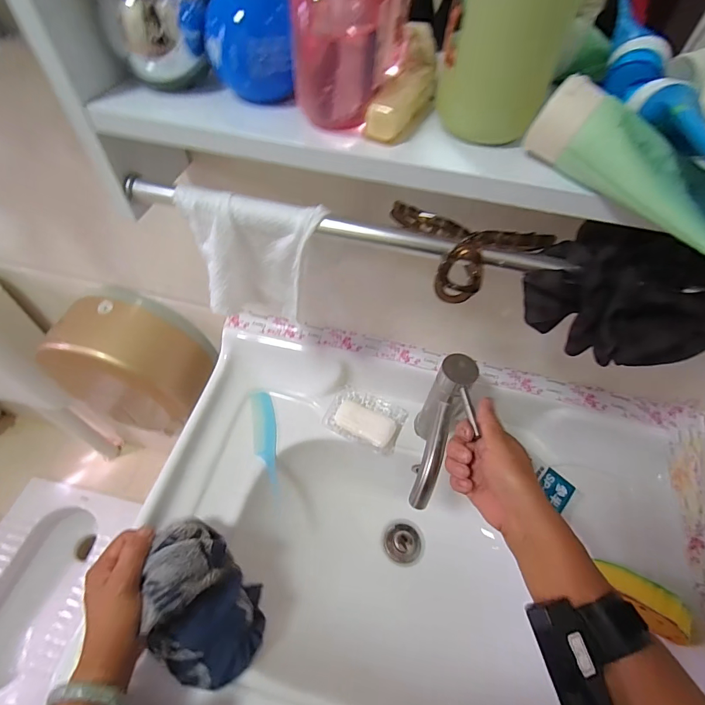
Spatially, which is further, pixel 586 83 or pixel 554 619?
pixel 554 619

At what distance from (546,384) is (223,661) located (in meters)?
0.531

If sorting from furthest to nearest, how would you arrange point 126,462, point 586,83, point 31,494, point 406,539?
point 126,462 > point 31,494 > point 406,539 > point 586,83

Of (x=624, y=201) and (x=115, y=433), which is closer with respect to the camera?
(x=624, y=201)

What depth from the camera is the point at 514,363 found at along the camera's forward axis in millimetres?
564

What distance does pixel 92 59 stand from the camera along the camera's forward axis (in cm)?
26.9

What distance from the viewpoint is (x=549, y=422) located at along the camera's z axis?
22.51 inches

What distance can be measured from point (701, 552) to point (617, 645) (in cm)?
30.9

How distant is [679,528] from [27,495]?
1.629m

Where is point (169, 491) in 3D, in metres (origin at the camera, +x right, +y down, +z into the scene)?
(-0.240, 0.183, 0.507)

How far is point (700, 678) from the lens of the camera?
1.381ft

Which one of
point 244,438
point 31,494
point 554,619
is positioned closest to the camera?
point 554,619

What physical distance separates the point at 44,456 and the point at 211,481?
1405 mm

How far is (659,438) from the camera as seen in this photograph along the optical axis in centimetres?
54.8

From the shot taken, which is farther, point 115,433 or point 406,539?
point 115,433

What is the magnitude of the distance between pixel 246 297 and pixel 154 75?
0.189 m

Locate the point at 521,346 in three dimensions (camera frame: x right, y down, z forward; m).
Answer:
(0.242, -0.008, 0.555)

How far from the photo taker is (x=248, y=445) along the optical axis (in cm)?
57.7

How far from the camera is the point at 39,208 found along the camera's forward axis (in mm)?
587

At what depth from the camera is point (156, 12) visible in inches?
10.13

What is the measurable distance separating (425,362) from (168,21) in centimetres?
46.1

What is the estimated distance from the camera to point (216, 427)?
576mm

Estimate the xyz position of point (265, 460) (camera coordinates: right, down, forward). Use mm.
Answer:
(-128, 159, 570)
